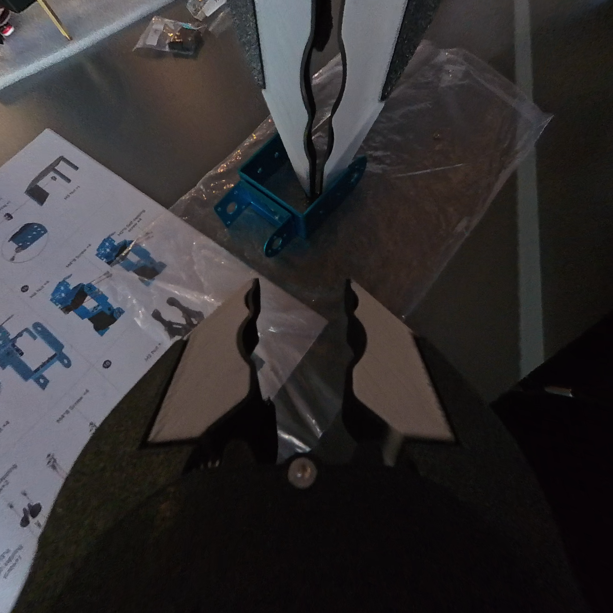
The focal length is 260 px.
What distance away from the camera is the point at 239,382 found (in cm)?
7.5

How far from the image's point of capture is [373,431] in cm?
6.9

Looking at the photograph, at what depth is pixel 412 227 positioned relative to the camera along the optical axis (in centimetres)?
17.2

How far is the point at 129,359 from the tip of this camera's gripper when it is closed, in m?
0.118

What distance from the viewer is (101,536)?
0.046m

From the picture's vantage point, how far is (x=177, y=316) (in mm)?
163

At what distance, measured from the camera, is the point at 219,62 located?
22.8 cm

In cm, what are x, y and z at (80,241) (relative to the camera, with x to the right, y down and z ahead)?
(-16.1, -4.6, 18.3)

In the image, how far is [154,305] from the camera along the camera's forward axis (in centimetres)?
16.6

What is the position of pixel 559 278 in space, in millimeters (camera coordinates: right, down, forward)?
(154, -17, 157)

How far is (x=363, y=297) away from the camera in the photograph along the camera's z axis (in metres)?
0.116

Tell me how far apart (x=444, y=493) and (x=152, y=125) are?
0.289 metres

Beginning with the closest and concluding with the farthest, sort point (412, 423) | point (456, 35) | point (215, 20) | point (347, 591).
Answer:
point (347, 591) < point (412, 423) < point (456, 35) < point (215, 20)

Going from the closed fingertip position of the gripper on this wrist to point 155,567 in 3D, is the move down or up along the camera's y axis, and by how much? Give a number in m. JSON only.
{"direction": "down", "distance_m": 0.055}

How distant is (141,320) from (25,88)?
0.264 m

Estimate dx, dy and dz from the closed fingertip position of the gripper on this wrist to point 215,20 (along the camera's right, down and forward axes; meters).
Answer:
(-0.085, -0.253, 0.088)

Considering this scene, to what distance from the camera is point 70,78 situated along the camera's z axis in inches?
9.19

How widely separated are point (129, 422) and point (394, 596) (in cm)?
6.5

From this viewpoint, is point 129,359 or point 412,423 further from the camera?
point 129,359

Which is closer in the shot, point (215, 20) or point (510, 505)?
point (510, 505)

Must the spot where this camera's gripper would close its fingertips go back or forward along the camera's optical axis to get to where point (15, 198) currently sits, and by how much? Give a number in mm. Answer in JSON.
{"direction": "forward", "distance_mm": 45}

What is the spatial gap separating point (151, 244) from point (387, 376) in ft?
0.589

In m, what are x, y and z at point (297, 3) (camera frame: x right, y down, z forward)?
(-0.004, -0.125, 0.106)

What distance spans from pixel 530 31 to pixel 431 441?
344mm

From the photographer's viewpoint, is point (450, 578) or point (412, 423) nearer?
point (450, 578)

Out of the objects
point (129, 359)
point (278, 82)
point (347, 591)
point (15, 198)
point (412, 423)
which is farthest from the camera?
point (15, 198)

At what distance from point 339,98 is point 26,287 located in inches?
9.11
